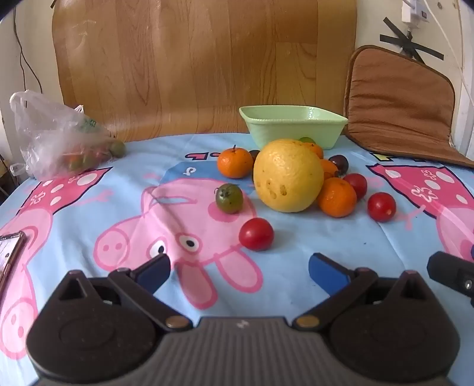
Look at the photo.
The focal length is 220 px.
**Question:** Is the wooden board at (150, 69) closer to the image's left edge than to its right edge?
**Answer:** Yes.

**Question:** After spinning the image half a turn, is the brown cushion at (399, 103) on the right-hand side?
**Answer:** No.

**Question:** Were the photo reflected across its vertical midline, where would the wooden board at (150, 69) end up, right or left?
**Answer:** Right.

